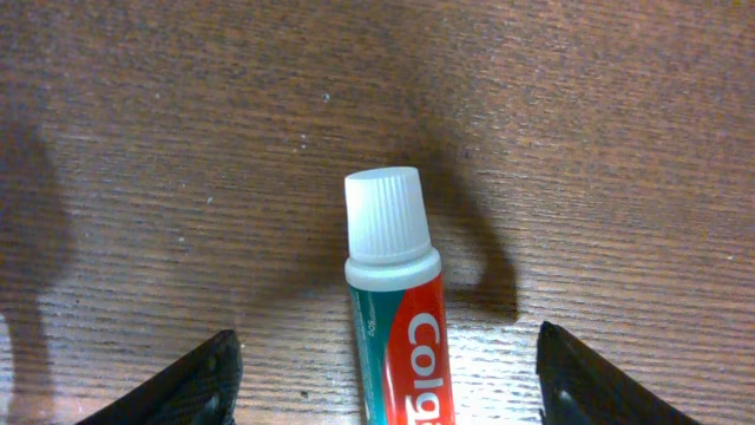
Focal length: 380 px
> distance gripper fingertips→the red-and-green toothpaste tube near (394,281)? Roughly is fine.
1 in.
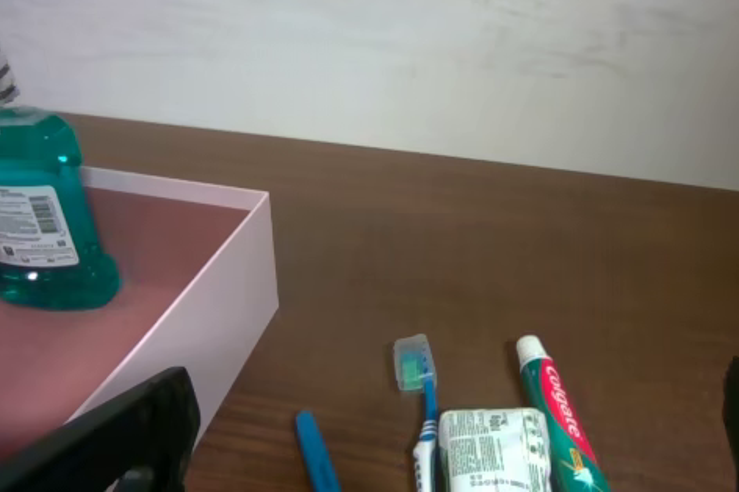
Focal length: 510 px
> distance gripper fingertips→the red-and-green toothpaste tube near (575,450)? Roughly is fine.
8 in.
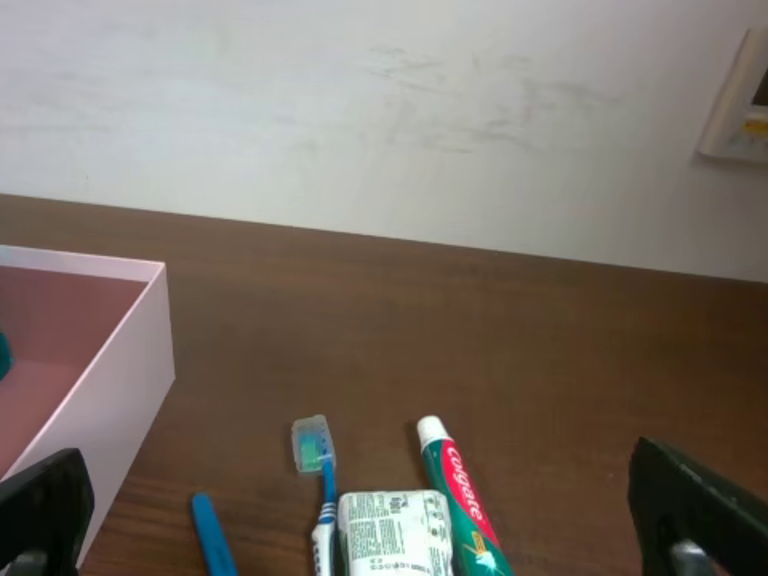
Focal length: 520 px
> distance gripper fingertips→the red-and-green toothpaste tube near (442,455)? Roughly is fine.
9 in.
